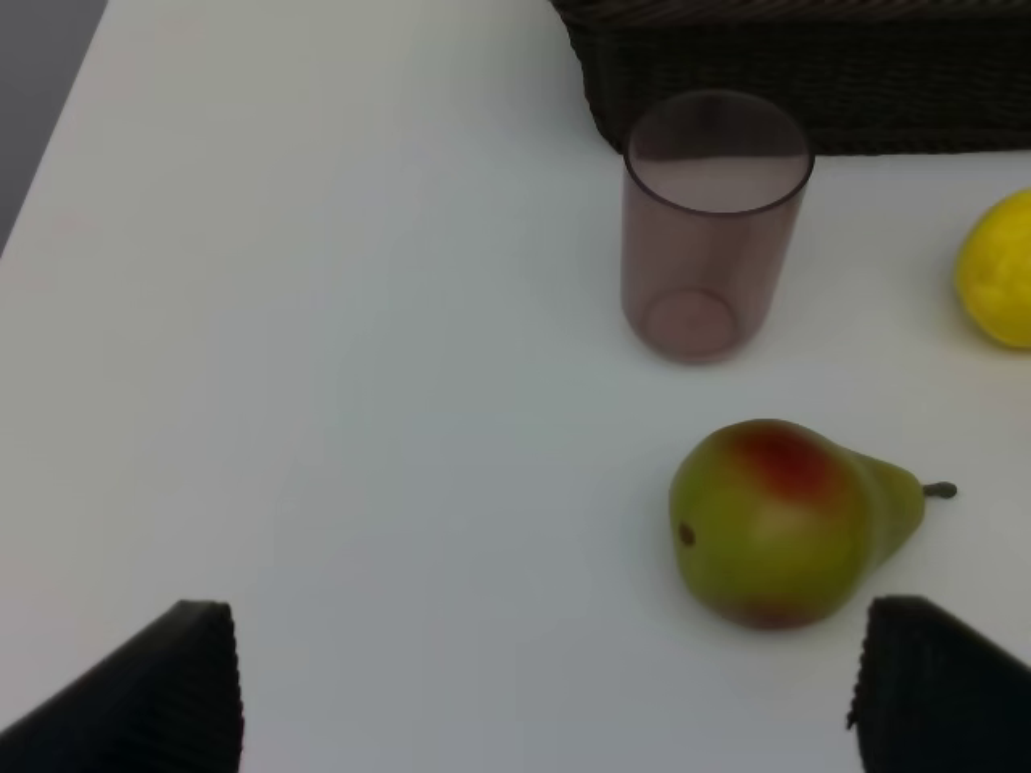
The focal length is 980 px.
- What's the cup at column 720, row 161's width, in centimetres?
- About 6 cm.
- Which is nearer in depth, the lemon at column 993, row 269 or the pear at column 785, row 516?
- The pear.
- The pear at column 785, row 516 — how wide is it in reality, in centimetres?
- 6 cm wide.
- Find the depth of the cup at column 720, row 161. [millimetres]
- I'd say 344 mm.
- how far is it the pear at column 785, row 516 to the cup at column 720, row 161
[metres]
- 0.13 m
